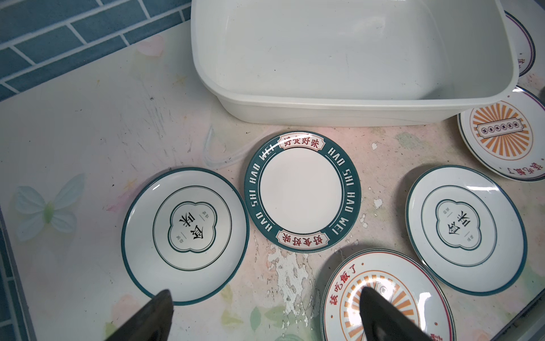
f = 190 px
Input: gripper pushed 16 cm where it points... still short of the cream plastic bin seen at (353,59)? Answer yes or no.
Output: Yes.
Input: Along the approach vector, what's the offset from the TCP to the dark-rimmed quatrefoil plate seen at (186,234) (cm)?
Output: 16.6
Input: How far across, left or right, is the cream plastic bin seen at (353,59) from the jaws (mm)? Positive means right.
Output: +175
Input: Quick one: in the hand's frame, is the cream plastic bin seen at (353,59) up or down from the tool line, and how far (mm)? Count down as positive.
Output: -127
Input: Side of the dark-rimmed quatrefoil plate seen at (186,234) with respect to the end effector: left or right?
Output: left
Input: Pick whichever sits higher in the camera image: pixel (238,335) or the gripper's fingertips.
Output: The gripper's fingertips.
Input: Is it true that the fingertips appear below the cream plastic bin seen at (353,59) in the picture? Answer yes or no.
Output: Yes.
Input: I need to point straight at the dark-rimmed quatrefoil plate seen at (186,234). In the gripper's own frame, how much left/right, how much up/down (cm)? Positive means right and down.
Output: -11.5, +10.1
